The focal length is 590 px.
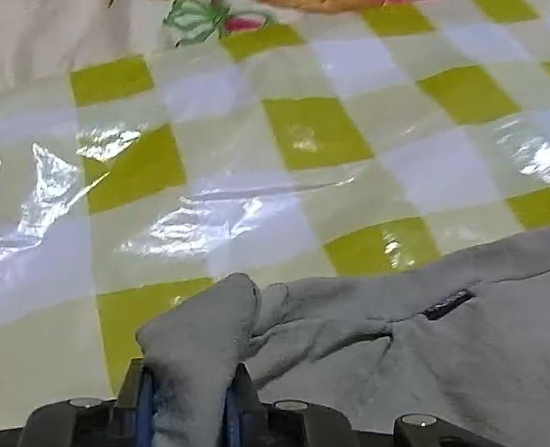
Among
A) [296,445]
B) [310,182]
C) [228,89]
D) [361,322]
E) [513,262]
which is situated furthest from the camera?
[228,89]

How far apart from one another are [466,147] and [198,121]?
0.16 m

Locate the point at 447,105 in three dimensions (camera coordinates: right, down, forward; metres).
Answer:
(0.110, -0.074, 0.357)

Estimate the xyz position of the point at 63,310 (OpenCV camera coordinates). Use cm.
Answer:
(-9.5, 4.0, 25.4)

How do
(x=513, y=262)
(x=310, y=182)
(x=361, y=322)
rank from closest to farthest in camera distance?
(x=361, y=322) → (x=513, y=262) → (x=310, y=182)

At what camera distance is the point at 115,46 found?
42.5 centimetres

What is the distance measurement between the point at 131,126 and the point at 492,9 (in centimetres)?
31.7

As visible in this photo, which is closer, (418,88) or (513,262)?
(513,262)

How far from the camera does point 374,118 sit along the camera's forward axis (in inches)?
13.72

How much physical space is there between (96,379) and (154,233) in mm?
82

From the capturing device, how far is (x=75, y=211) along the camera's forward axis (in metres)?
0.29

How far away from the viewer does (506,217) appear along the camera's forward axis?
0.29 meters

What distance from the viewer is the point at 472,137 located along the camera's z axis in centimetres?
33.6

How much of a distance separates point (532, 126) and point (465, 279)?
5.54 inches

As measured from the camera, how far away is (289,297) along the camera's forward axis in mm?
230

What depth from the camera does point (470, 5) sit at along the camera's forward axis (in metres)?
0.45

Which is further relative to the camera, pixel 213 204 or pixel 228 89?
pixel 228 89

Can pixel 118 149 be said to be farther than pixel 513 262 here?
Yes

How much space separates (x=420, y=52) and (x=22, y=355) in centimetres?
32.4

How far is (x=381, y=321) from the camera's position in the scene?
0.23 meters

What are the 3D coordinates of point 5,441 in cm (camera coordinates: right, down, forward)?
(-4.3, 3.6, 8.5)

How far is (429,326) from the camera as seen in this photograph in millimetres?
232

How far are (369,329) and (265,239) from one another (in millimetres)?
78
